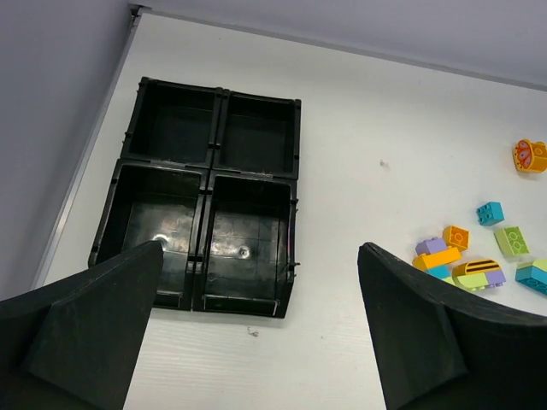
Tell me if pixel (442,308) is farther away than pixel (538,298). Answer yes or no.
No

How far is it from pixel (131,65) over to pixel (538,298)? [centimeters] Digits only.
78.7

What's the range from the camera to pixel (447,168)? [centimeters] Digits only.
59.6

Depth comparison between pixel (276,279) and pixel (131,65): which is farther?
pixel (131,65)

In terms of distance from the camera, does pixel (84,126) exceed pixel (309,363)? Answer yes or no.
Yes

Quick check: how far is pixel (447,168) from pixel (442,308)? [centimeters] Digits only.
59.8

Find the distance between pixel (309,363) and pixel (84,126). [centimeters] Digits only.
51.1

